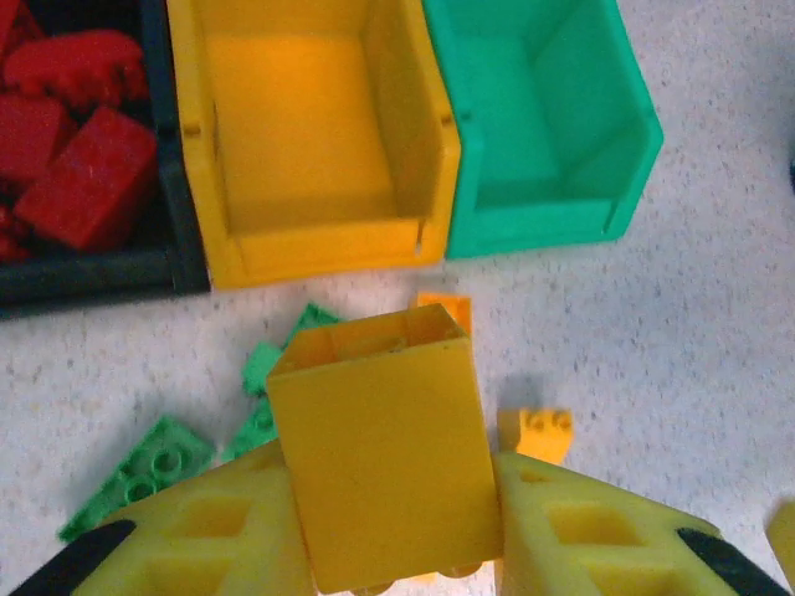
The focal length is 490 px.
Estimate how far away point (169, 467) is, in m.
0.223
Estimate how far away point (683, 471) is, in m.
0.307
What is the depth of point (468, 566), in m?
0.079
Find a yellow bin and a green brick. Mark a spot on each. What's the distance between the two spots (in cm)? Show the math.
Yellow bin: at (321, 145), depth ~ 29.4 cm
Green brick: at (172, 453), depth ~ 22.3 cm
Difference in the image plane ~ 17.5 cm
Depth difference = 29.4 - 22.3 = 7.1 cm
Total distance = sqrt(difference in the image plane**2 + depth difference**2) = sqrt(17.5**2 + 7.1**2) = 18.9 cm
